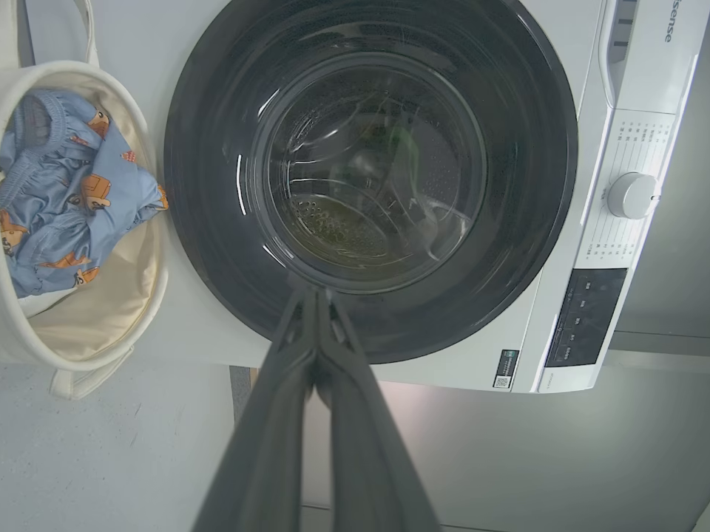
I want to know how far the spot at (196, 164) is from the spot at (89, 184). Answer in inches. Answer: Best guess: 5.8 inches.
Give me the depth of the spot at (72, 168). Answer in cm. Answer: That's 31.4 centimetres.
